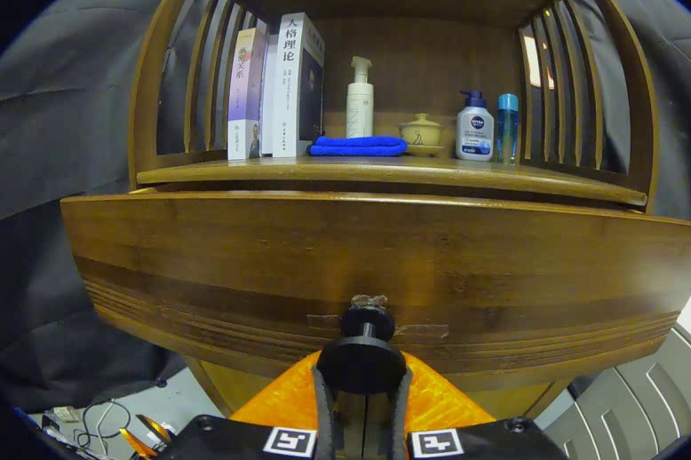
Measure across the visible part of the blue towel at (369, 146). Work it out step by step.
Real size ≈ 13.3 cm
Opposite edges: (311, 146), (406, 146)
Apparent size = 406 - 311 = 95 px
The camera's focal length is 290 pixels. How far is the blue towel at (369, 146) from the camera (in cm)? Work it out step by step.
Depth = focal length × real size / apparent size = 290 × 13.3 / 95 = 40.6 cm
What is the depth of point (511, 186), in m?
0.203
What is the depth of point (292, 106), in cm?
34.3
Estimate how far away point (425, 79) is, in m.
0.477
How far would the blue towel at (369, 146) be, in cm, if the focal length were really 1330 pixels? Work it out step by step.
Depth = focal length × real size / apparent size = 1330 × 13.3 / 95 = 186.2 cm
